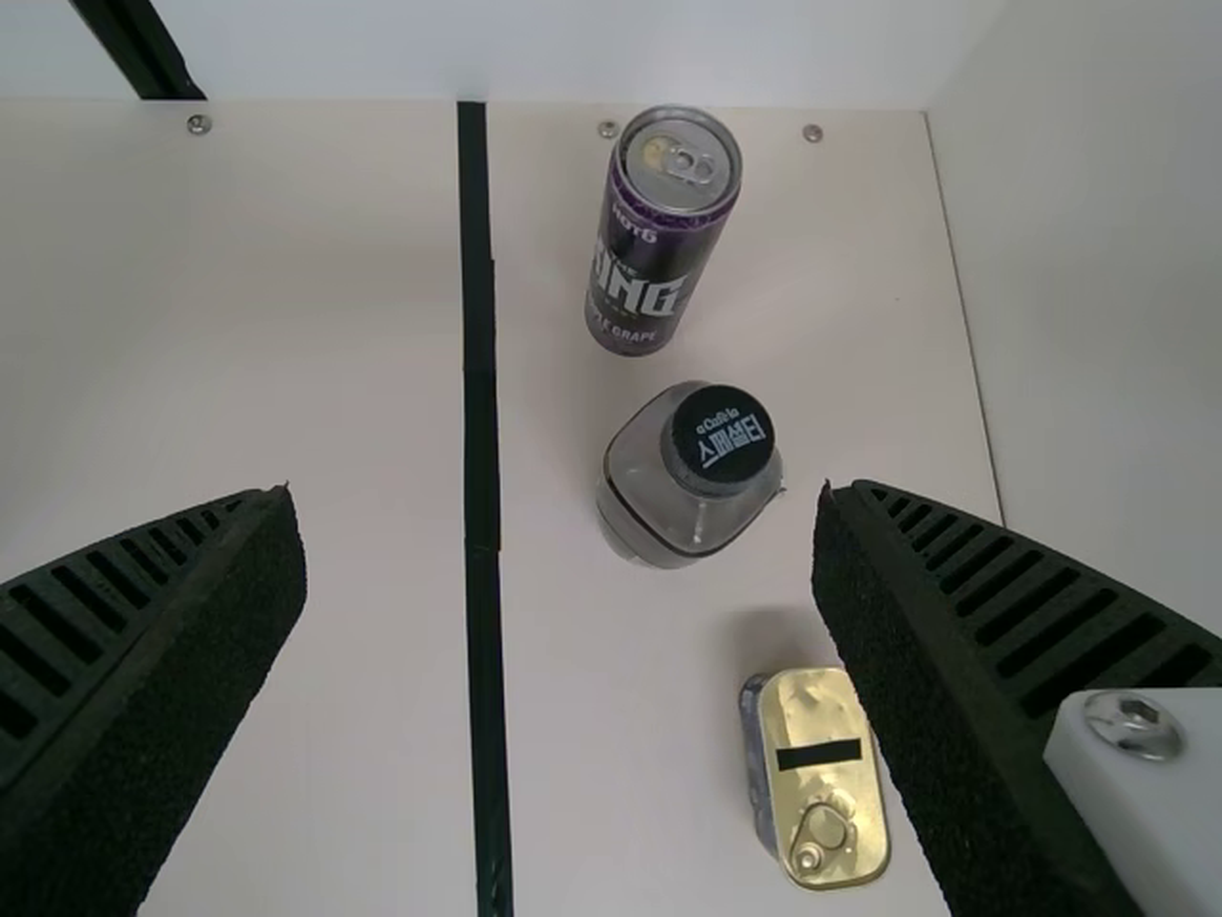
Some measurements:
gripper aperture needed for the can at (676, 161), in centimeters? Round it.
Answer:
5
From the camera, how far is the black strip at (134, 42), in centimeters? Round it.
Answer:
42
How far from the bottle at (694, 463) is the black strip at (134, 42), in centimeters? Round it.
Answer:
41
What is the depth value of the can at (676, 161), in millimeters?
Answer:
316
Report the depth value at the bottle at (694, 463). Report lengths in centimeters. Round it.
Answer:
27
